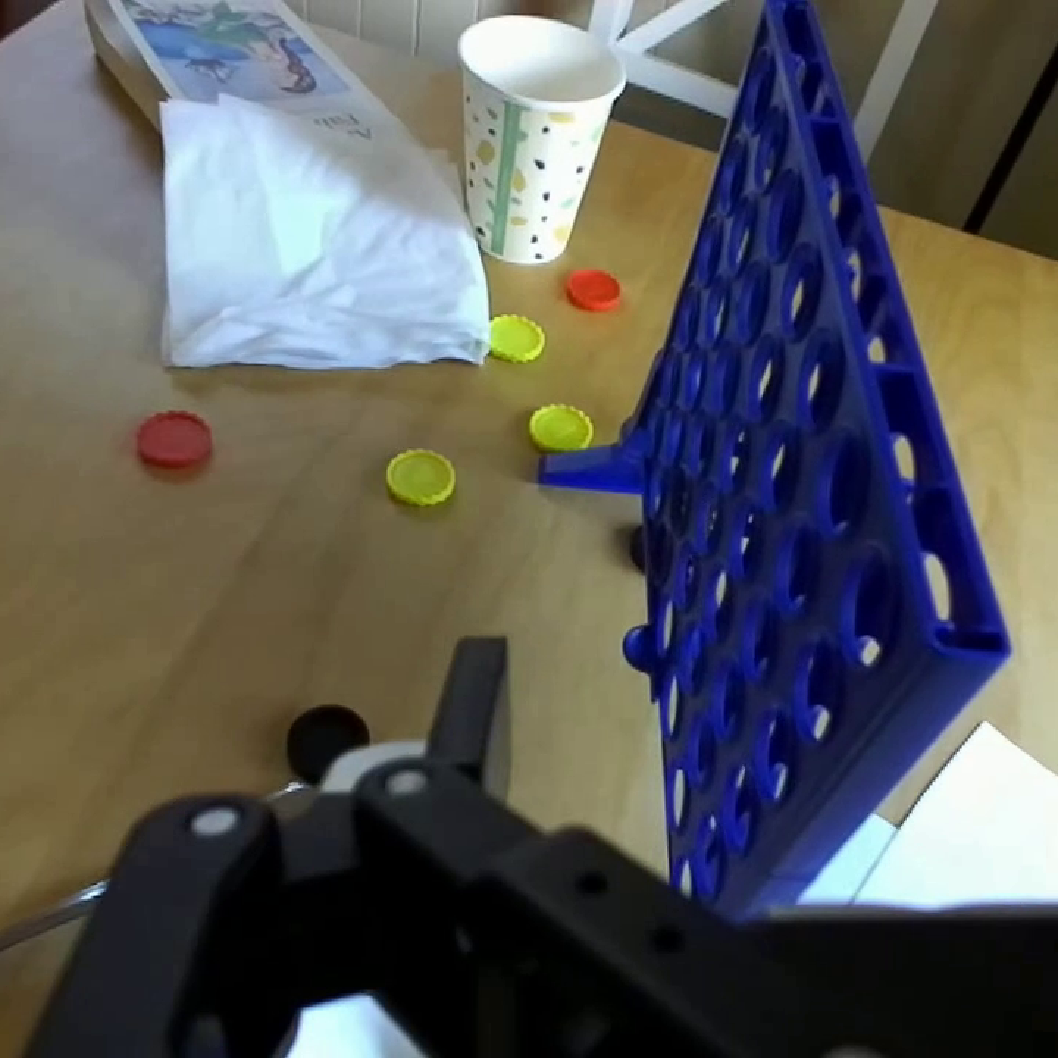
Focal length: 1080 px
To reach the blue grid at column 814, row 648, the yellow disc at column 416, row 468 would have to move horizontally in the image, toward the right.
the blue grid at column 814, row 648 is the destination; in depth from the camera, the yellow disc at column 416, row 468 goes closer
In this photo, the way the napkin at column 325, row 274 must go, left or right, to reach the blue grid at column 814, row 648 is right.
